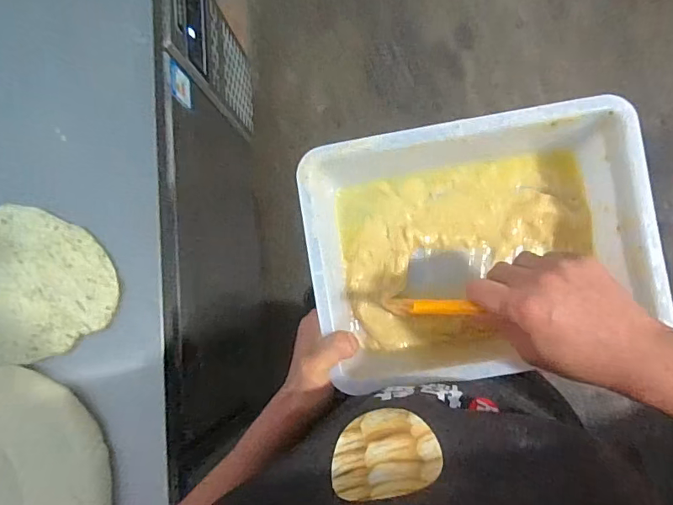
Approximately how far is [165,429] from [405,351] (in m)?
0.449

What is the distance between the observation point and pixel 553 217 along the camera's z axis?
0.496 metres

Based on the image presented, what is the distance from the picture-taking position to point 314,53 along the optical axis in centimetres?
161.8

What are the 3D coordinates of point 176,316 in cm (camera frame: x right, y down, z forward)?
(-27.4, 11.1, 83.3)

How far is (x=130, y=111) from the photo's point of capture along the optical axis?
813 mm

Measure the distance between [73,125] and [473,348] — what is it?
0.753 meters

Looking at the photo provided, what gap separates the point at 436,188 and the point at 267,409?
0.290m

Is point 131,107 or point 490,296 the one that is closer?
point 490,296

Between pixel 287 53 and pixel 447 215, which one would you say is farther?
pixel 287 53

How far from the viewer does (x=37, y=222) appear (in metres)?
0.792

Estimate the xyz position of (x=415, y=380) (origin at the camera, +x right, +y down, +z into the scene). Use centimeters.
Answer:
(7.4, 11.8, 43.7)

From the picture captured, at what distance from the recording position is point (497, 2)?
1576mm

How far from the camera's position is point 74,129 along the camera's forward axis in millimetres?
835

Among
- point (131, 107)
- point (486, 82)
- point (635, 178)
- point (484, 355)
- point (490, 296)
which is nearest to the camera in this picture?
point (490, 296)

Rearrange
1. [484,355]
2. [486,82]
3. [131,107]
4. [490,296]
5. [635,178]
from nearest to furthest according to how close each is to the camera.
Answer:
[490,296], [635,178], [484,355], [131,107], [486,82]

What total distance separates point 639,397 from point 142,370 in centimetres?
68.3

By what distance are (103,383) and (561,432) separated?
27.66 inches

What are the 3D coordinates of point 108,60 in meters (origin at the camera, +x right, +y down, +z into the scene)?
(-0.384, -0.325, 0.825)

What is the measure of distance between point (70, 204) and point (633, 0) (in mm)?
1723

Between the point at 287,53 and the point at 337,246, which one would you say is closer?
the point at 337,246

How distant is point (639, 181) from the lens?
41.7 cm

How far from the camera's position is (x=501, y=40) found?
1576 mm

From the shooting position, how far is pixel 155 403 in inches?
29.57
